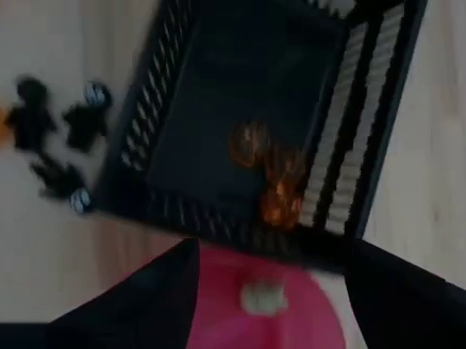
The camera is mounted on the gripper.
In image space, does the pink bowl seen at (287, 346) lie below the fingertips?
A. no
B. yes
B
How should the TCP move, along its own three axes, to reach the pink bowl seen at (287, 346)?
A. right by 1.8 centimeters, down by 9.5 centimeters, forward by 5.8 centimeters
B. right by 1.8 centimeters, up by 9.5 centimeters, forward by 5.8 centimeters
A
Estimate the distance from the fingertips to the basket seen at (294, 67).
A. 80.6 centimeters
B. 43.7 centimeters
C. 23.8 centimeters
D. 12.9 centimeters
D
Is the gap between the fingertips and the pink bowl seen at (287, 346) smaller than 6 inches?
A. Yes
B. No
A
